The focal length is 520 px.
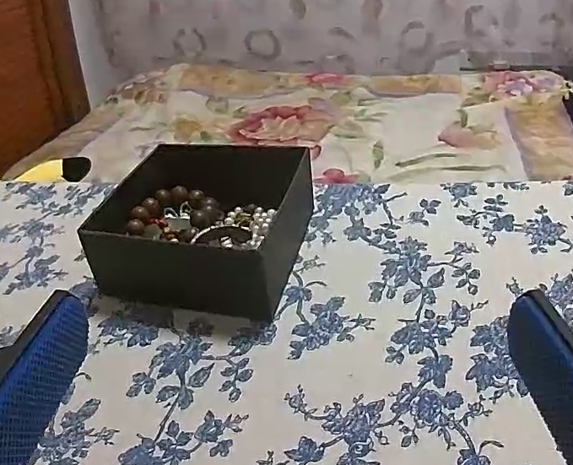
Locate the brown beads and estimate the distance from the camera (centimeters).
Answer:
(166,217), 38.7 centimeters

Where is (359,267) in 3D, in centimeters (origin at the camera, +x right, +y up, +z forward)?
(5.0, -2.5, 35.3)

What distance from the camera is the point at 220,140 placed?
1.205 metres

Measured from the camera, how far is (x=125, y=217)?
0.371 m

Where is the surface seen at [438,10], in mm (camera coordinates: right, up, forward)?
(632, 902, 1941)

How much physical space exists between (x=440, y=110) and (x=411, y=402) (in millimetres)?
1097

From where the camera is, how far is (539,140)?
1046 millimetres

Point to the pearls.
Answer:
[255,221]

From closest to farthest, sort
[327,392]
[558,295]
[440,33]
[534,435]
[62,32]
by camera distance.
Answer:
1. [534,435]
2. [327,392]
3. [558,295]
4. [62,32]
5. [440,33]

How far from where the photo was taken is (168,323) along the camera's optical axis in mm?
327

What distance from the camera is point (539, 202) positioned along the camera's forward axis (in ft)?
1.259

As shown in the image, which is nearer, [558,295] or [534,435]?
[534,435]

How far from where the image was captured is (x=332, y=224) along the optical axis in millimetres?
400

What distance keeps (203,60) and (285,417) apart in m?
2.183

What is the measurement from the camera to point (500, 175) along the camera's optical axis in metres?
0.955

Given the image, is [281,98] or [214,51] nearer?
[281,98]

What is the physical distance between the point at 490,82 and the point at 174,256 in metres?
1.278

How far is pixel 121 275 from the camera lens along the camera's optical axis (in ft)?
1.091

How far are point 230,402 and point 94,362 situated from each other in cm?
9.3
